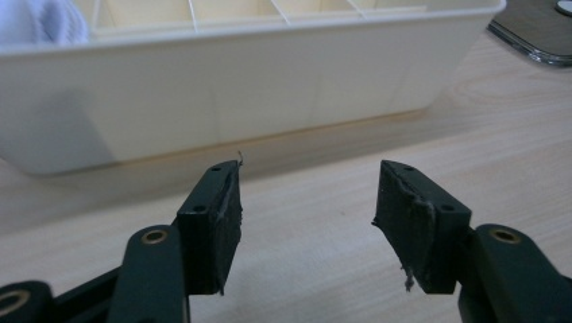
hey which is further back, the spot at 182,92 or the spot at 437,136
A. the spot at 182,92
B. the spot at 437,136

B. the spot at 437,136

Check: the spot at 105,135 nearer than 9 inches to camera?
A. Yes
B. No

A. Yes

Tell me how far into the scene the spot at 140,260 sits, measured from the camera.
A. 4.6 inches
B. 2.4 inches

B. 2.4 inches

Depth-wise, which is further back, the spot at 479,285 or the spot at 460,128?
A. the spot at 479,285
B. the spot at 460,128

B. the spot at 460,128

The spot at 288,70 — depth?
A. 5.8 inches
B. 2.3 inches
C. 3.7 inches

A. 5.8 inches

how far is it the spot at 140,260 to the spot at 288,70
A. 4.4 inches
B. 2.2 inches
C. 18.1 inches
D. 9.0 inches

A. 4.4 inches

